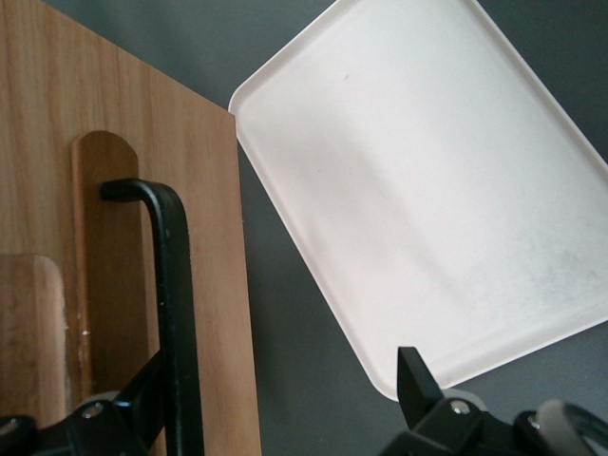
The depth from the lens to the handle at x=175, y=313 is 12.4 cm.
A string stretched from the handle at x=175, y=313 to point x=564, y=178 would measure 33.3 cm.
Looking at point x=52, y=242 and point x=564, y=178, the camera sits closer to point x=52, y=242.
